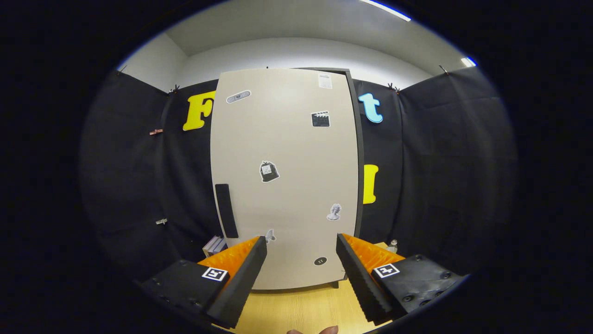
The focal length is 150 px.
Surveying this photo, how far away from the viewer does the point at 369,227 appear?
3.268 ft

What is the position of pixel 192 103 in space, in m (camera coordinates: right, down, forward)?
(-0.739, -0.551, 0.741)

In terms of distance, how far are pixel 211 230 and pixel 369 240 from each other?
1156 mm

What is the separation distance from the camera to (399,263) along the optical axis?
0.07m

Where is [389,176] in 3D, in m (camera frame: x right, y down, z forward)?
(0.649, 0.028, 0.972)

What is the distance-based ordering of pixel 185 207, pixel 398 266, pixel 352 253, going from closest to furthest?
pixel 398 266, pixel 352 253, pixel 185 207

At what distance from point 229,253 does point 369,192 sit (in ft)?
3.36

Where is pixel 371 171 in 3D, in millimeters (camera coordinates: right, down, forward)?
(492, -13, 964)

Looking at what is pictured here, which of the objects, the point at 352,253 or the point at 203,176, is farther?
the point at 203,176

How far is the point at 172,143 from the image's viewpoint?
695mm

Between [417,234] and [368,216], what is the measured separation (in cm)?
44.7

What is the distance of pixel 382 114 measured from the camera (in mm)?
942

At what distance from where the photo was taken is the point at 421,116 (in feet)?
2.48

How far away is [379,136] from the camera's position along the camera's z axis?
37.57 inches

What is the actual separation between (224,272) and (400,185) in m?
1.22

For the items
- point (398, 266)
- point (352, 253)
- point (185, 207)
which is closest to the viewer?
point (398, 266)

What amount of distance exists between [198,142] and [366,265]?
1.00 m

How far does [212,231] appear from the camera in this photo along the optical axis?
782 mm

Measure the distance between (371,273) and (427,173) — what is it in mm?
1070

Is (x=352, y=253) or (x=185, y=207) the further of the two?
(x=185, y=207)

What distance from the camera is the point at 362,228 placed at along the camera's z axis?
39.12 inches

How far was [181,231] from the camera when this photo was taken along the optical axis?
0.69 metres

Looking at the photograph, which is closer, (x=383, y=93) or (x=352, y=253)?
(x=352, y=253)
